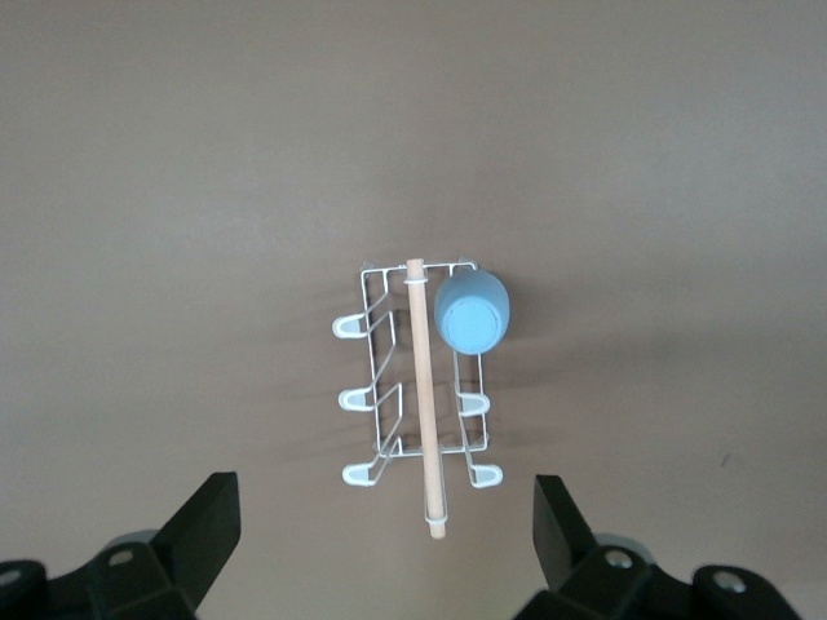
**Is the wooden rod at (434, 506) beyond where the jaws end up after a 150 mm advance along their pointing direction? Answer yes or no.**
Yes.

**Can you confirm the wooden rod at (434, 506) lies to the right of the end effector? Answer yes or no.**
Yes.

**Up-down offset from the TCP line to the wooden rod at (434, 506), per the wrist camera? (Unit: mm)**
130 down

